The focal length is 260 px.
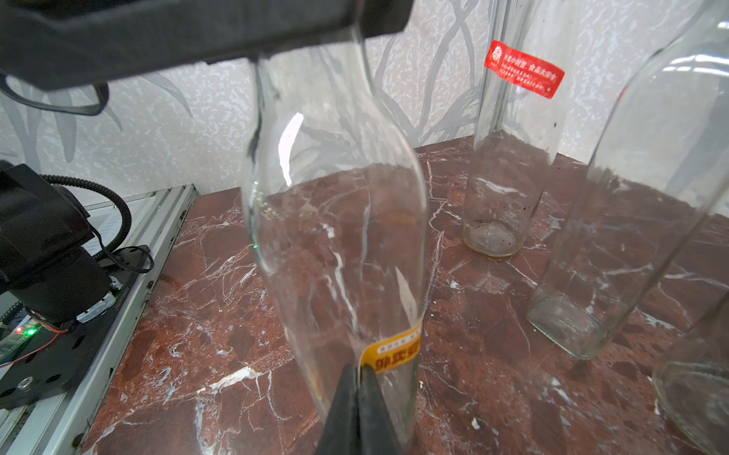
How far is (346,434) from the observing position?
0.06 metres

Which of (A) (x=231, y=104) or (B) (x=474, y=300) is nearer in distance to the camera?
(B) (x=474, y=300)

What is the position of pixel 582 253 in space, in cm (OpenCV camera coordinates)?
(15.8, 1.6, 17.8)

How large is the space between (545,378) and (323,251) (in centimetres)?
23.1

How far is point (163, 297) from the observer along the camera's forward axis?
311mm

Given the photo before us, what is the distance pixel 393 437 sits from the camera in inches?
2.47

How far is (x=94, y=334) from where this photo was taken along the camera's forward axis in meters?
0.27

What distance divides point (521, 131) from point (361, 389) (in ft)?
0.81

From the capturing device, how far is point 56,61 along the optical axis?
0.168 ft

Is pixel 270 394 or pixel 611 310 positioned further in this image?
pixel 270 394

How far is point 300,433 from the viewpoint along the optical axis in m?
0.19

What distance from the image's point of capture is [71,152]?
484mm

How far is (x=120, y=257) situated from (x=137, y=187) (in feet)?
0.86

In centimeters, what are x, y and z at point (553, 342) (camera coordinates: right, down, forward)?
(17.1, 9.2, 22.2)

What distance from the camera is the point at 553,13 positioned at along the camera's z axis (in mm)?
192

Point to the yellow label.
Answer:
[396, 350]

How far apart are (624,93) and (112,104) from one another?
2.260 ft
